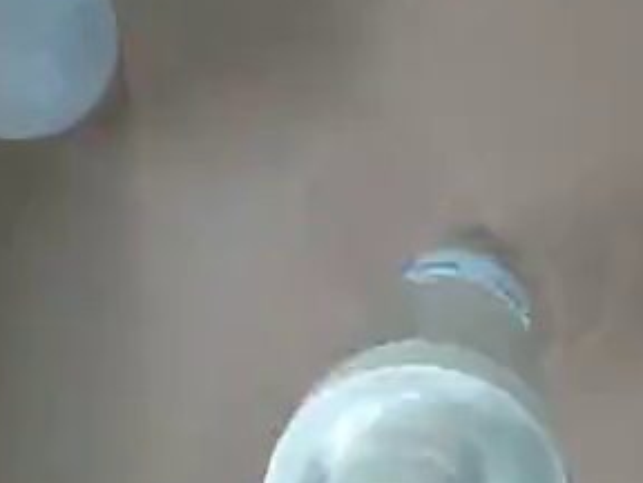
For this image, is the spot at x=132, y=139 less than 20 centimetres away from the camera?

No.

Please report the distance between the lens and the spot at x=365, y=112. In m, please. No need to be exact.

0.38 metres.

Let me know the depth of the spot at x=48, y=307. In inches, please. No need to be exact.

16 inches.

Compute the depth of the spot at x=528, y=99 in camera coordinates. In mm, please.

369 millimetres.

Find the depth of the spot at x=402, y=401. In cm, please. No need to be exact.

17 centimetres.

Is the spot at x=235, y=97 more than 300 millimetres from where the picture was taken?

Yes.

